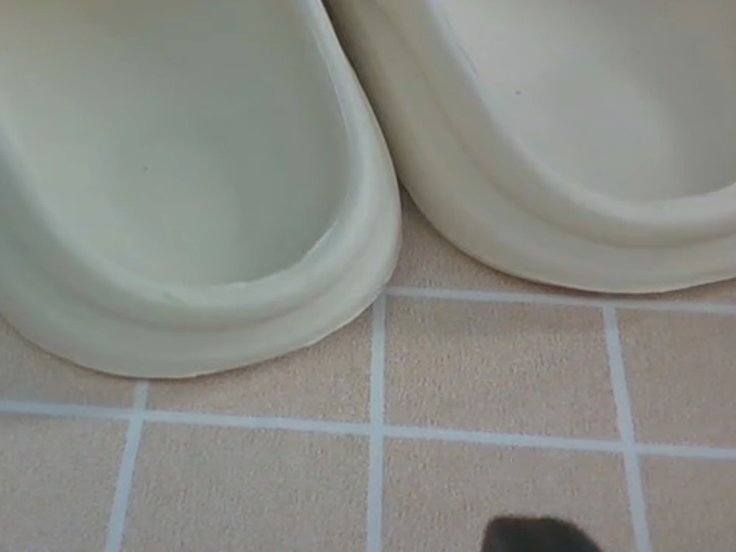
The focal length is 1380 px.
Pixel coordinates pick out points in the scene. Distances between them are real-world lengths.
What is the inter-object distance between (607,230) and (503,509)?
0.06m

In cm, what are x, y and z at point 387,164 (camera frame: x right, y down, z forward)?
(0.4, -2.3, 29.5)

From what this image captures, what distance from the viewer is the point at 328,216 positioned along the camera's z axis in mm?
281

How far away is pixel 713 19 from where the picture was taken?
13.27 inches

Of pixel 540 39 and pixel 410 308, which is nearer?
pixel 410 308

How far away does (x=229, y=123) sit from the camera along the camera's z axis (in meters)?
0.31

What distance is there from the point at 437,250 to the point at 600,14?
0.261ft

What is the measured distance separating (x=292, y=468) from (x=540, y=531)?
0.522 feet

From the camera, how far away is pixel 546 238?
0.962 feet

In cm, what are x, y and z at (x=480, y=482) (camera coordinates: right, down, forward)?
(2.1, 3.9, 27.0)

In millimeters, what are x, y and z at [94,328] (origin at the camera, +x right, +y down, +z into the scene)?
(-54, 11, 270)

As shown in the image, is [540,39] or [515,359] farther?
[540,39]

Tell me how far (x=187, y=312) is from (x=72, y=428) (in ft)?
0.12

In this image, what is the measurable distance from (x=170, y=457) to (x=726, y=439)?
0.350 ft

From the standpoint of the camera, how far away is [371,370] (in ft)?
0.95

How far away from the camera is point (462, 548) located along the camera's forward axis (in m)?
0.26

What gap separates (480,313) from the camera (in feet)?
0.99

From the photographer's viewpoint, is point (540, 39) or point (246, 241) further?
point (540, 39)

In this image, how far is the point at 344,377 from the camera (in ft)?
0.94

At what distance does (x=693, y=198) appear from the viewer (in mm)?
289

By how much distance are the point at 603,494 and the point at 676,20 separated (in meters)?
0.13
